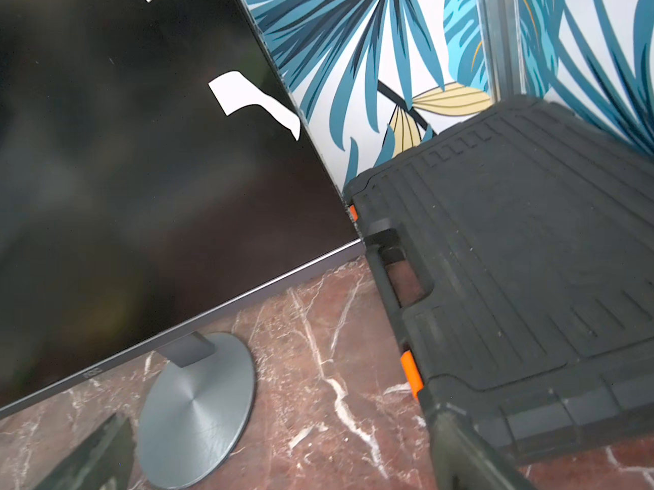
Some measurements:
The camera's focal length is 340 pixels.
**Which way should the end effector shift to line up with the black case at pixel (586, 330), left or right?**
Right.

**Moving forward 28 centimetres along where it's aimed, does the hand stay short of the black case?**
No.

